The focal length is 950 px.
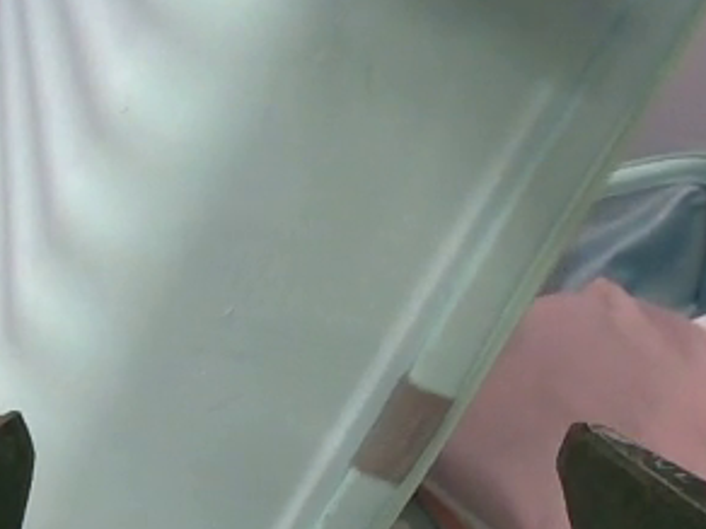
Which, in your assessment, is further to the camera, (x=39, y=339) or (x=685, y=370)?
(x=685, y=370)

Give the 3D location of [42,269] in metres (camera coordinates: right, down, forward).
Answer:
(-0.080, 0.001, 0.240)

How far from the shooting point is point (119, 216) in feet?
0.736

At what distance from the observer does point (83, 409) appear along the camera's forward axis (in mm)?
242

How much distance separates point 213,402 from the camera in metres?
0.248

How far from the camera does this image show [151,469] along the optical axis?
255mm

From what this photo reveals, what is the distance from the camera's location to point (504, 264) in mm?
239

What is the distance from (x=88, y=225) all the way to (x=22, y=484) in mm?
95

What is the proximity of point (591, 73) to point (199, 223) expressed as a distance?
0.096 metres

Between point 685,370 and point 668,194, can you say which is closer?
point 685,370

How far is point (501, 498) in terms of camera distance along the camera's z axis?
0.480 m

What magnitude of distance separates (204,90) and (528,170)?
0.079 m

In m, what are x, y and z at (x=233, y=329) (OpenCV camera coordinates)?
(-0.031, 0.017, 0.239)

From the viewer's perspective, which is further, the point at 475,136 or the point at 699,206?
the point at 699,206

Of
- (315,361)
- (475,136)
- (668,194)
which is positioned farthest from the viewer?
(668,194)

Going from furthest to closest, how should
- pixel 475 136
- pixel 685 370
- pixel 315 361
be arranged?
pixel 685 370
pixel 315 361
pixel 475 136

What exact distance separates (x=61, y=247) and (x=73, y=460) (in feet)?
0.193

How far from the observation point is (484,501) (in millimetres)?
485

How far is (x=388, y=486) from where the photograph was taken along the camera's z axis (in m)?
0.270

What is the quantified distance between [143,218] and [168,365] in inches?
1.61

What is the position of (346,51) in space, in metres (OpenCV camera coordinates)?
(-0.002, -0.046, 0.210)

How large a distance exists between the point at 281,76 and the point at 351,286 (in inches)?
2.29

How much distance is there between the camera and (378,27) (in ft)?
0.677
